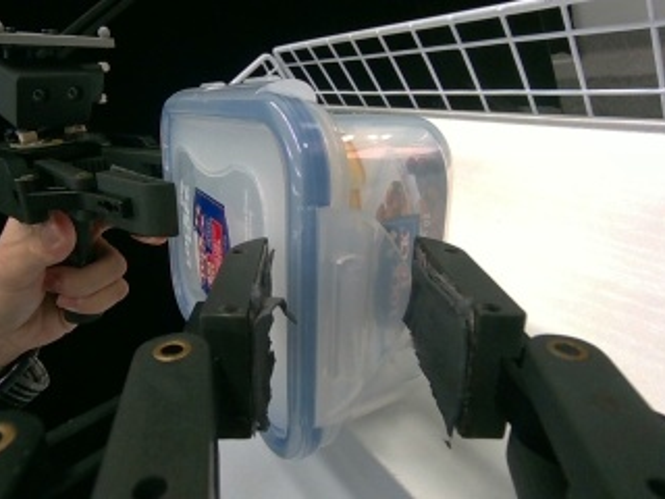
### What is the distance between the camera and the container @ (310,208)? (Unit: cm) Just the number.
8.9

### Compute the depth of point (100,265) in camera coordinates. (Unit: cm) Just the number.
24.5

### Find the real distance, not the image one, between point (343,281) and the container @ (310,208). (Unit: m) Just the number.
0.018

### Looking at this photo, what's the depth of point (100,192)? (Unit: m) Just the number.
0.187

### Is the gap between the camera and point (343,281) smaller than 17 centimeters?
yes

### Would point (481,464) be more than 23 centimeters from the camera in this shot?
yes

